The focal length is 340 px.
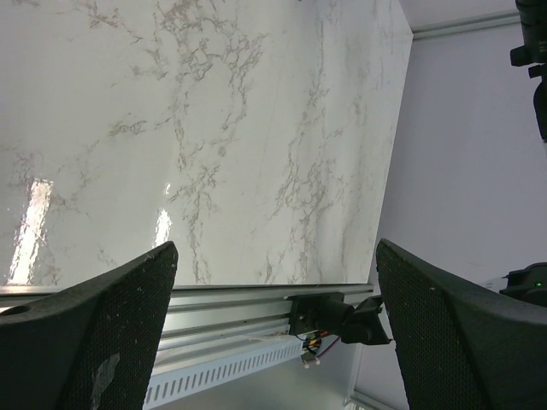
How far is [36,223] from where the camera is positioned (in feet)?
0.875

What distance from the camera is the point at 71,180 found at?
0.284m

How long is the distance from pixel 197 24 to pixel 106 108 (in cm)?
14.5

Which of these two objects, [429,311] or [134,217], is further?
[134,217]

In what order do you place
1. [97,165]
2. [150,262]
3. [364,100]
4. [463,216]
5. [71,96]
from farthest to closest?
[463,216], [364,100], [97,165], [71,96], [150,262]

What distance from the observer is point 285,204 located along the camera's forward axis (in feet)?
1.769

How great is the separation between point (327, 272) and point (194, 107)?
1.458 ft

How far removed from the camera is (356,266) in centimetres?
80.6

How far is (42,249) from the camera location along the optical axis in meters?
0.272

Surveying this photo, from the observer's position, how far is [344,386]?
829 millimetres

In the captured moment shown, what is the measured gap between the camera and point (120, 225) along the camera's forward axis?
324mm

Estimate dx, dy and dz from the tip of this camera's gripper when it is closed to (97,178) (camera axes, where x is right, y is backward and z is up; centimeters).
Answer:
(-16.2, -15.2, 4.4)

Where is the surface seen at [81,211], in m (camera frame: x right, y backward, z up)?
(-0.174, -0.294, -0.005)

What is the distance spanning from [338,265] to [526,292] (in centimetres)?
36.4

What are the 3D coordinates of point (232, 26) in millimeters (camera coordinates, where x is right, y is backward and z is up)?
(-56, -403, 217)

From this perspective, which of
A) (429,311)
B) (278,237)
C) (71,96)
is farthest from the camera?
(278,237)

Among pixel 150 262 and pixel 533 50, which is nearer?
pixel 150 262

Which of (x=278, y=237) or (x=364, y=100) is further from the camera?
(x=364, y=100)

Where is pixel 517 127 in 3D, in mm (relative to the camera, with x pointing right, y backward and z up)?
(565, -781, 185)

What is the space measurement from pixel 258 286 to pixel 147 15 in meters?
0.378

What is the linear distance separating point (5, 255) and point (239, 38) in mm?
337

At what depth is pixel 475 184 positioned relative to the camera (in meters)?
0.813

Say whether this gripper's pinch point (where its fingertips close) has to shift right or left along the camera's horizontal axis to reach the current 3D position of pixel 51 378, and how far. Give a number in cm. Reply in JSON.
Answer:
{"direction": "left", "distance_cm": 4.6}

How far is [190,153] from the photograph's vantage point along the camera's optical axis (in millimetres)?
378

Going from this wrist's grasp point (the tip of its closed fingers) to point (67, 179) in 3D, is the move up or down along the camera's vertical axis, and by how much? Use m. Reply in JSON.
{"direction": "up", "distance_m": 0.041}

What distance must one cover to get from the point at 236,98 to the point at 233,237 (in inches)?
7.15

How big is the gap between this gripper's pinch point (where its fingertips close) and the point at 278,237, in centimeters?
38.5
